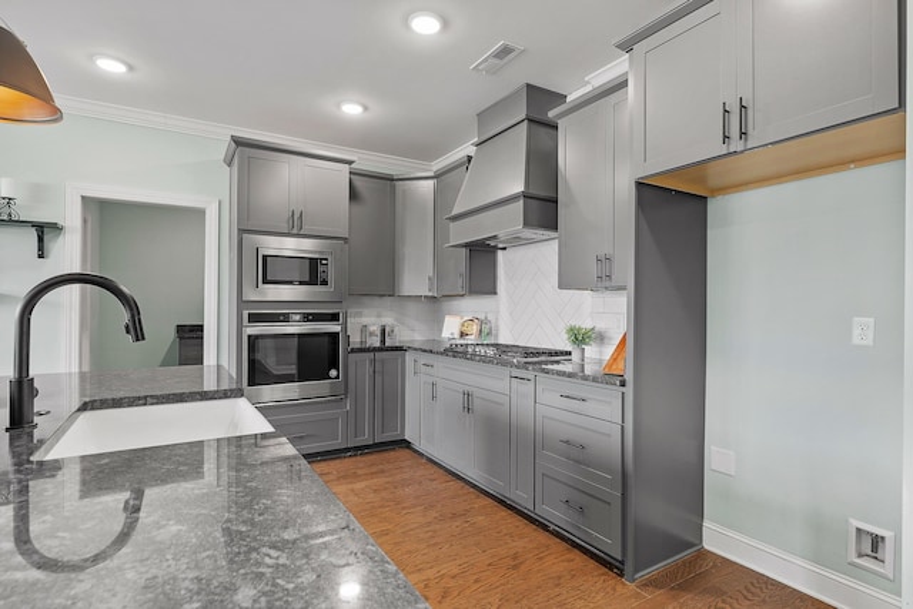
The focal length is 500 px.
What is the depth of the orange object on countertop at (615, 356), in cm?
253.9
